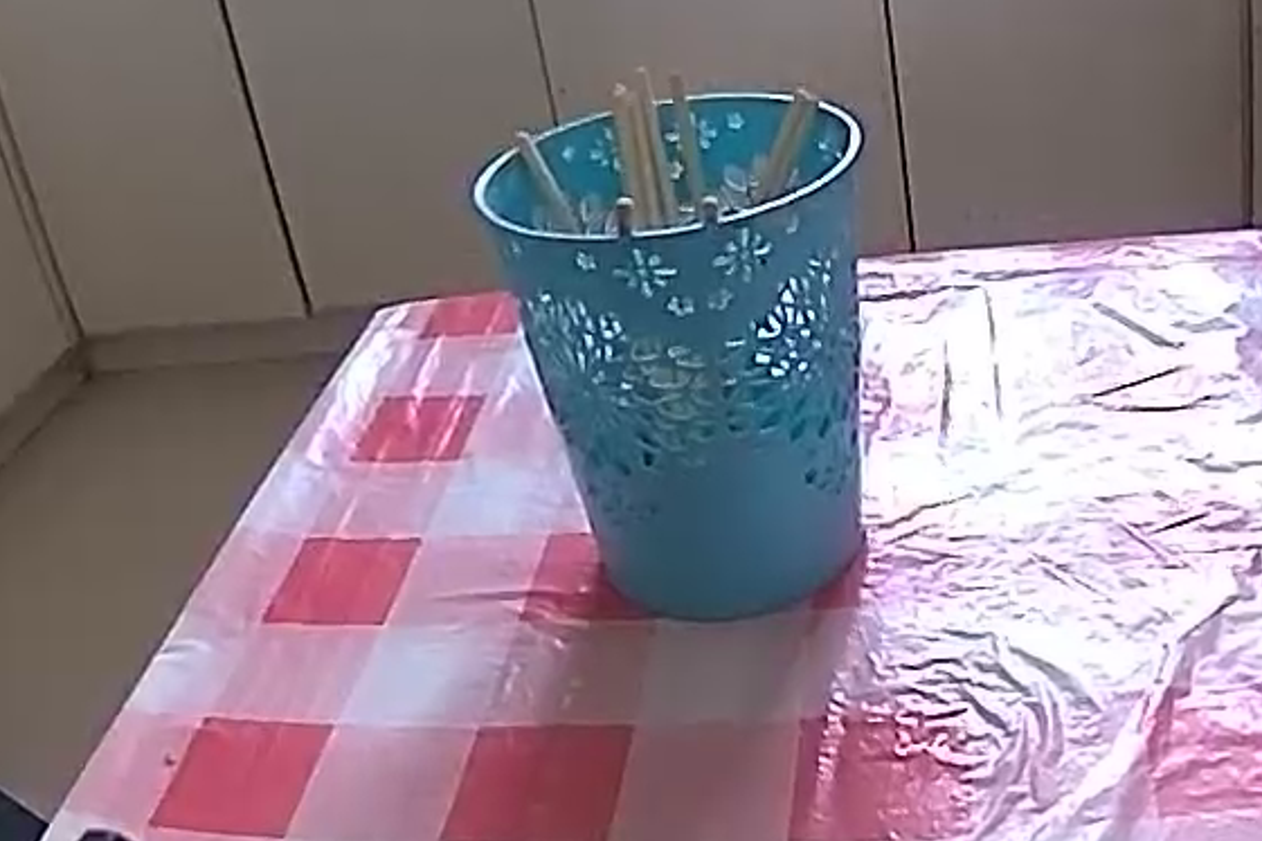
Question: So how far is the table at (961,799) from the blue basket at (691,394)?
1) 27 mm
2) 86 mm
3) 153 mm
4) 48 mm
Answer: 3

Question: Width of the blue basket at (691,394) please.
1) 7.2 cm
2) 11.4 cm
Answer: 2

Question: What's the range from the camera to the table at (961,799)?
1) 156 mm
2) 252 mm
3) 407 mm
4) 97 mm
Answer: 3

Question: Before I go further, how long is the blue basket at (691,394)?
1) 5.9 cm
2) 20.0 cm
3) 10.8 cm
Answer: 2

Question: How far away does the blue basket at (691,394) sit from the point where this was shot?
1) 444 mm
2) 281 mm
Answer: 1

